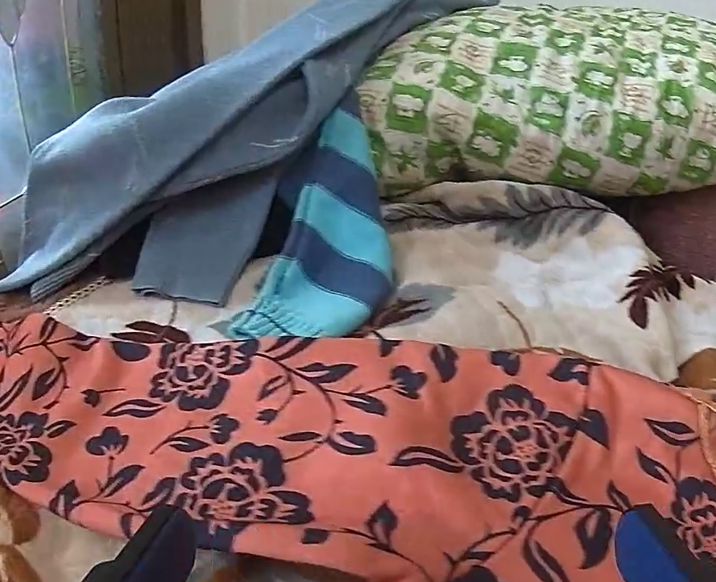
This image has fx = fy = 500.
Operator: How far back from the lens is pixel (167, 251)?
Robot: Around 38.5 centimeters
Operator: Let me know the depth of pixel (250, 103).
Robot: Around 36.0 centimeters
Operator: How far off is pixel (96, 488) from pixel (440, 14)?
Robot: Around 52.7 centimeters
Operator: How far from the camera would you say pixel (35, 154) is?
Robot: Around 37.9 centimeters
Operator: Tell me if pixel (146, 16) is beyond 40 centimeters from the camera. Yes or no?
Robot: Yes
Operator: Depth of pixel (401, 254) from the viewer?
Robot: Around 39.9 centimeters
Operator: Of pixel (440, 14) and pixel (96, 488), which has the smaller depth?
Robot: Pixel (96, 488)
